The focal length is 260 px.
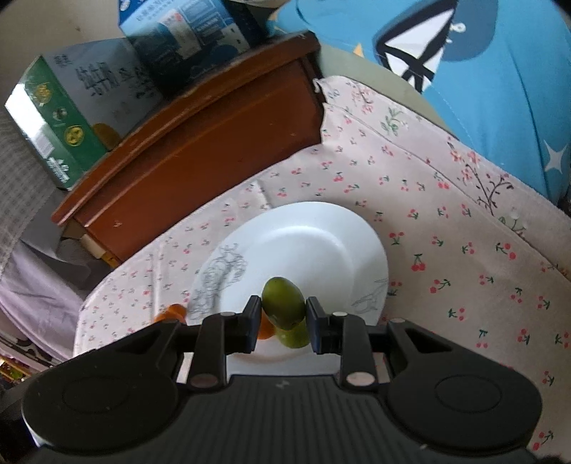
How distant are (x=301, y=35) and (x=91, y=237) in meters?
0.456

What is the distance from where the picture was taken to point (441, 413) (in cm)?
3.9

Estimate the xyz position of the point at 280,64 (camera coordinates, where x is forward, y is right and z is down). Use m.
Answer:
(0.280, -0.001, -0.219)

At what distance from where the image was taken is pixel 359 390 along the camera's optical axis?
0.054 m

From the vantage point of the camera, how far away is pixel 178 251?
1.184ft

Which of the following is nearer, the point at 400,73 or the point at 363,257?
the point at 400,73

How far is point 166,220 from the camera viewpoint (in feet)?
1.313

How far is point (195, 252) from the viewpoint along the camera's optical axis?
34.4 cm

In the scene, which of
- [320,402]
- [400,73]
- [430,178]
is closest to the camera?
[320,402]

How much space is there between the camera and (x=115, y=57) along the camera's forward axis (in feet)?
1.112

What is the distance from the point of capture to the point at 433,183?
199mm

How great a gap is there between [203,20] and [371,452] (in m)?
0.579

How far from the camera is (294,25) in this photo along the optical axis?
0.930 feet

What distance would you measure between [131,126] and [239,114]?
0.631 ft

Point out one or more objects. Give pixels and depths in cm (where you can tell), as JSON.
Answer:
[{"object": "orange", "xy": [265, 329]}, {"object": "plate", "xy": [321, 243], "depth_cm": 25.5}, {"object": "green fruit", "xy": [283, 302], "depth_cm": 13.7}]

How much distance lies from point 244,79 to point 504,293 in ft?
1.137

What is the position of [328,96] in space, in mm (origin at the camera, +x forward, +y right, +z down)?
(308, 61, -187)

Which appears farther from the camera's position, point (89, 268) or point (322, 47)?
point (89, 268)
